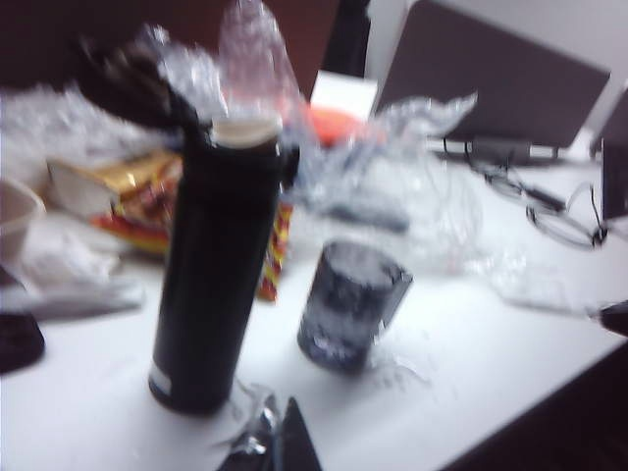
What's the camera's distance to the spot at pixel (231, 413) (cm)?
34.4 centimeters

Please determine how far apart the spot at pixel (213, 197) and the spot at pixel (116, 197) are. [cm]
27.0 centimeters

Tell which is farther away: the spot at pixel (116, 197) or the spot at pixel (213, 197).
The spot at pixel (116, 197)

How far does the camera sit from the spot at pixel (76, 228) (cm)?
48.3 centimeters

How far does the spot at pixel (183, 415) lie from the point of view of this shot (cm)?
33.1 centimeters

Nearer to camera: the spot at pixel (544, 374), or the spot at pixel (407, 392)?
The spot at pixel (407, 392)

